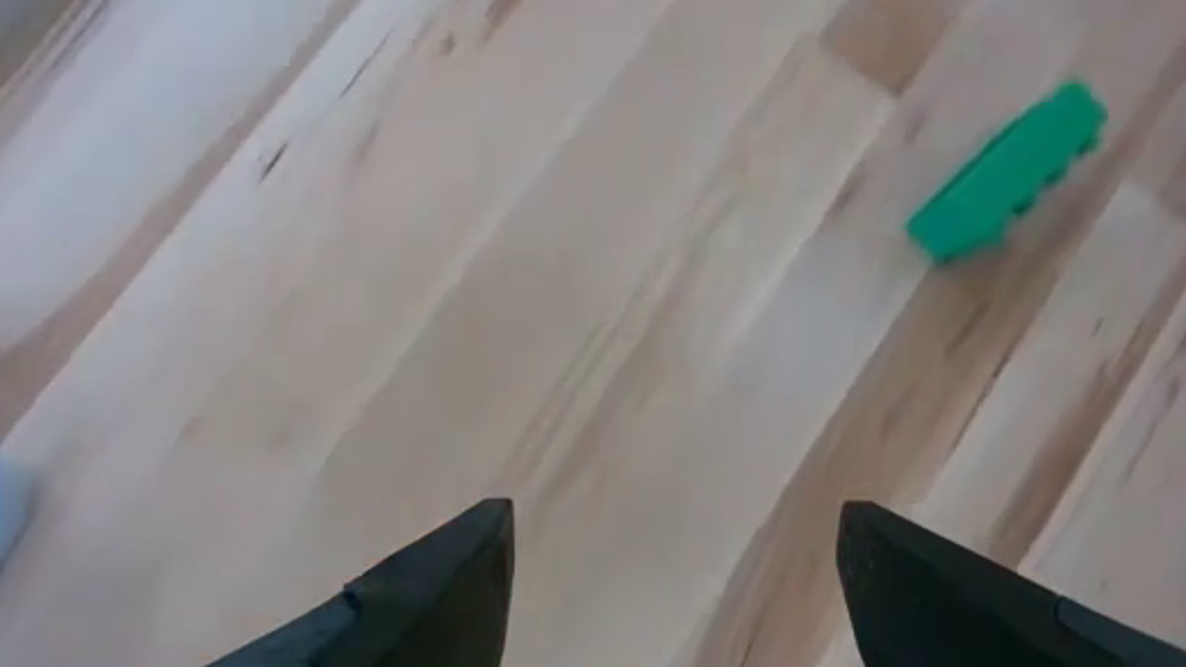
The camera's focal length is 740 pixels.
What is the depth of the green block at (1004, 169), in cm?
26.0
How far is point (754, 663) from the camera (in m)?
0.261
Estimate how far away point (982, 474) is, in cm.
27.2
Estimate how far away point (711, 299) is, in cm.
26.8
